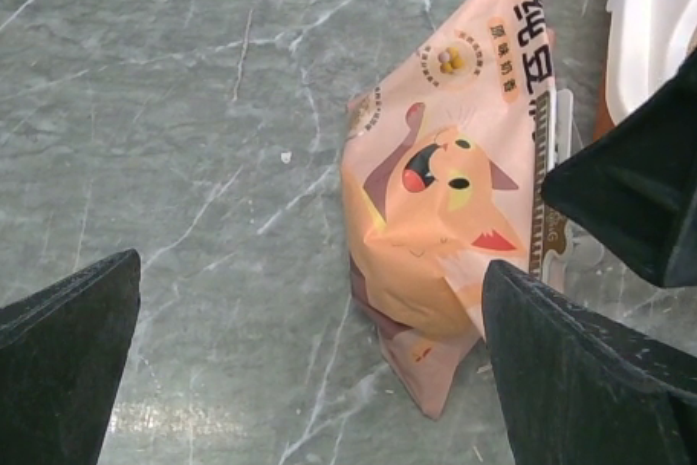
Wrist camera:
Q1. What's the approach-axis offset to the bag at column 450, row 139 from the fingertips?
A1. approx. 0.180 metres

